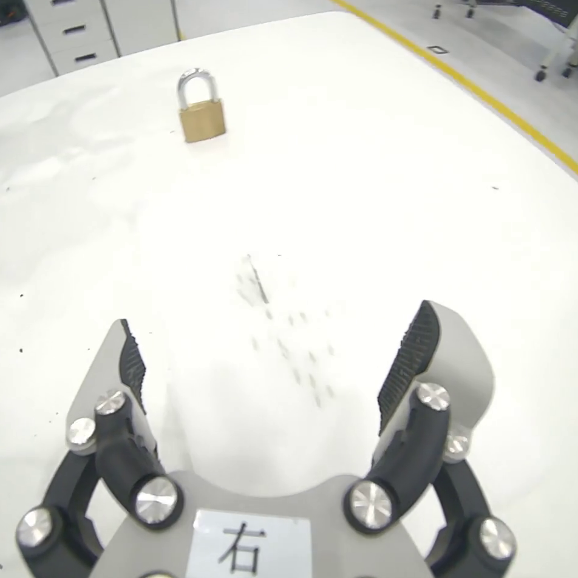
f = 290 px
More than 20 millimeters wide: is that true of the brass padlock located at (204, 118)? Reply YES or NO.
YES.
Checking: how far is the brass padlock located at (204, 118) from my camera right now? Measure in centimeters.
About 29 centimeters.
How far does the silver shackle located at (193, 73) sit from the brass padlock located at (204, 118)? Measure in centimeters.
About 4 centimeters apart.
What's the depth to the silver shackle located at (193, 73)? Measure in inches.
Depth: 10 inches.
